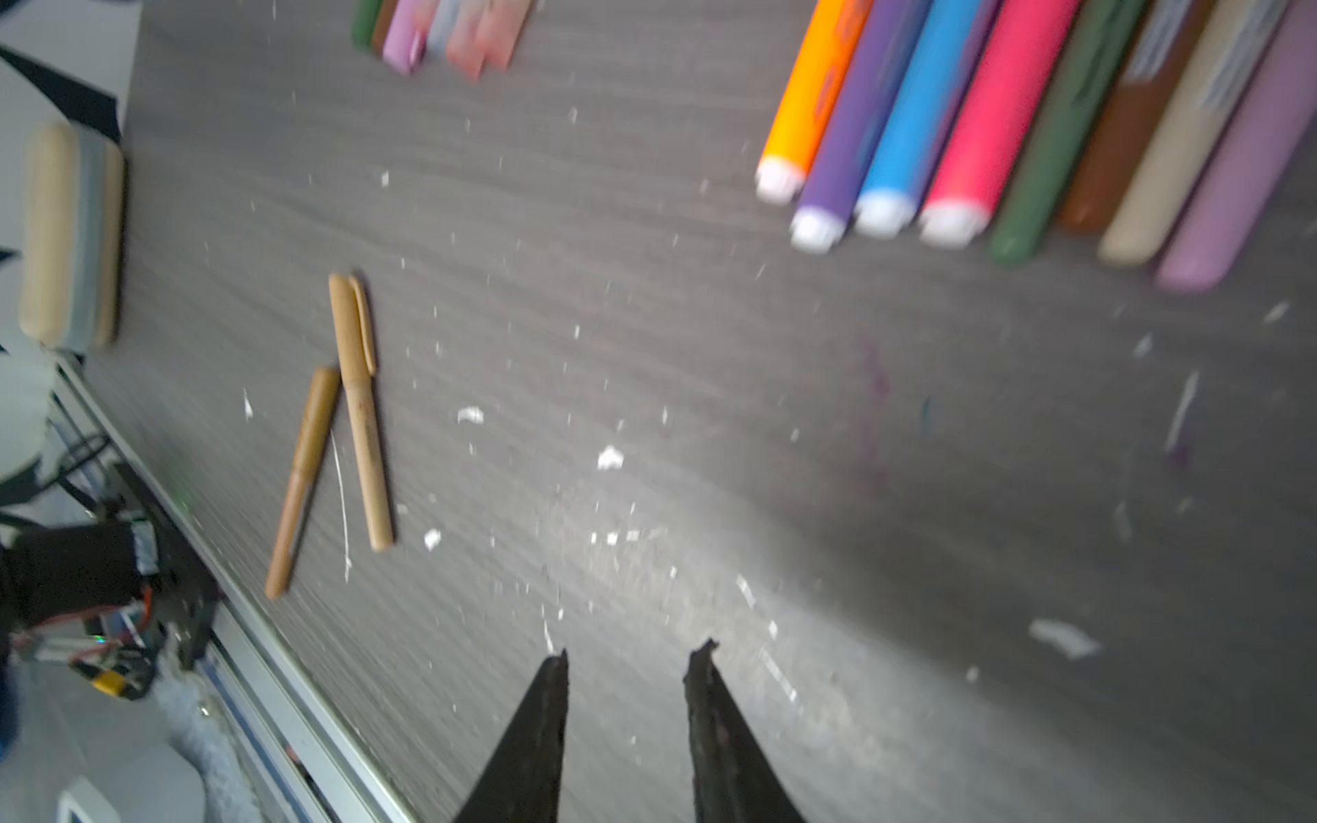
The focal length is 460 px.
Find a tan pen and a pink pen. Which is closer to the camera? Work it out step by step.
Tan pen: pixel (350, 306), depth ~ 24.2 cm
Pink pen: pixel (496, 32), depth ~ 19.7 cm
Compare the depths: 19.7 < 24.2
Closer to the camera: pink pen
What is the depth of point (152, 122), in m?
0.396
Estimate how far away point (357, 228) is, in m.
0.256
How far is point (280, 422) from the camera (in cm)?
28.9
